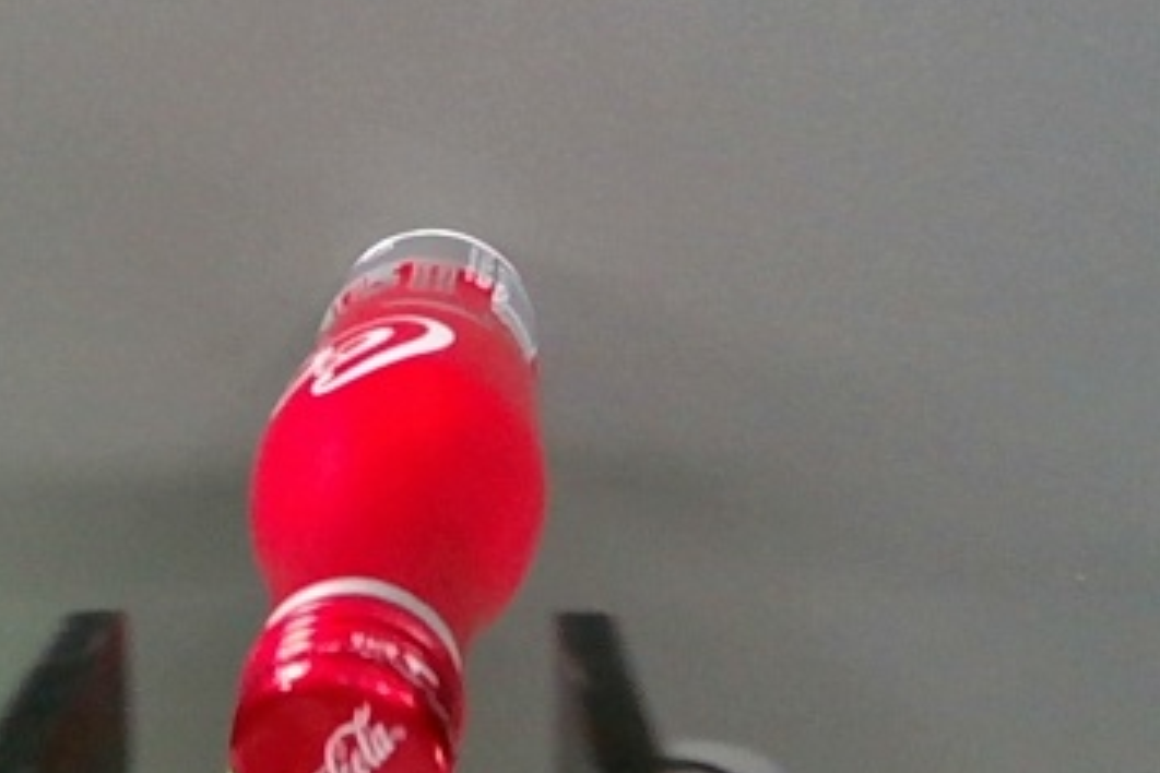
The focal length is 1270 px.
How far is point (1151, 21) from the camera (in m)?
0.306
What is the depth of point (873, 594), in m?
0.340
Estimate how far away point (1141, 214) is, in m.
0.316
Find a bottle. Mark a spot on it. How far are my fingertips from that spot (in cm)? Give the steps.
Where the fingertips would meet: at (322, 671), depth ≈ 15.5 cm
Bottle: at (398, 496), depth ≈ 20.2 cm
Ahead = object depth − fingertip depth = 20.2 − 15.5 = 4.7 cm
Right of the fingertips ≈ 0.9 cm
Down from the fingertips ≈ -1.2 cm
Distance = √(ahead² + right² + down²) = √(4.7² + 0.9² + (-1.2)²) = 4.9 cm
